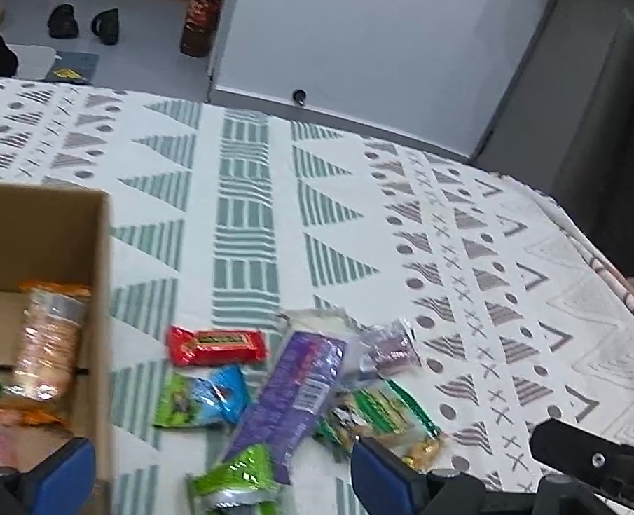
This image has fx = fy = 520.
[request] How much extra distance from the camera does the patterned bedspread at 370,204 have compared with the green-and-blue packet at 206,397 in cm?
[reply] 27.2
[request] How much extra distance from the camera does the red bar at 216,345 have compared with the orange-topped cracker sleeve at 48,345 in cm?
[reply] 7.2
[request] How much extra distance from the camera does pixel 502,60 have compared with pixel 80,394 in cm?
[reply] 130.4
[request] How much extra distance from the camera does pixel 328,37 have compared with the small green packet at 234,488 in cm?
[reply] 126.6
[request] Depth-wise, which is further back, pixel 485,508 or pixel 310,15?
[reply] pixel 310,15
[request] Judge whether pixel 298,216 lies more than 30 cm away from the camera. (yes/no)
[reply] Yes
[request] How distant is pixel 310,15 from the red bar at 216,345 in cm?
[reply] 137.3
